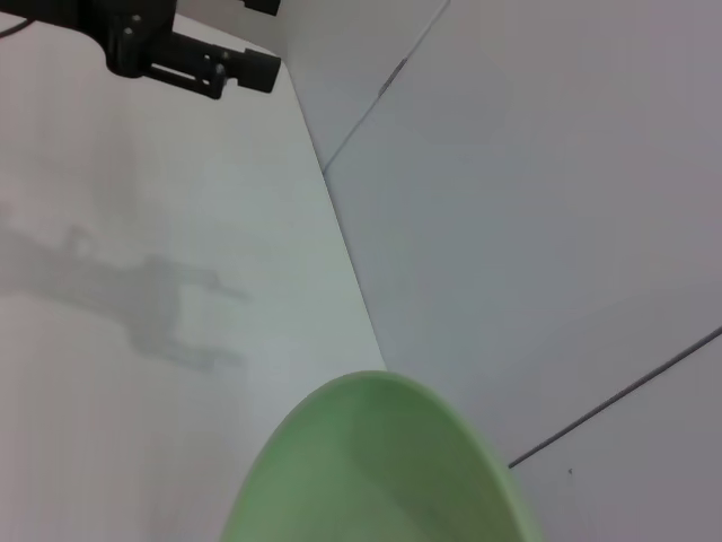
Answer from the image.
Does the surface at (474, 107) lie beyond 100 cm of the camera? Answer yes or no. No.
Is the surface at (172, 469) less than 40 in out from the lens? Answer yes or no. Yes.
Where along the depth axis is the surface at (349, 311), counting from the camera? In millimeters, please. 647 mm.
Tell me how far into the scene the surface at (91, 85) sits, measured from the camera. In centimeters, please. 64.1 cm.
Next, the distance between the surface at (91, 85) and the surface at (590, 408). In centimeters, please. 51.7 cm.
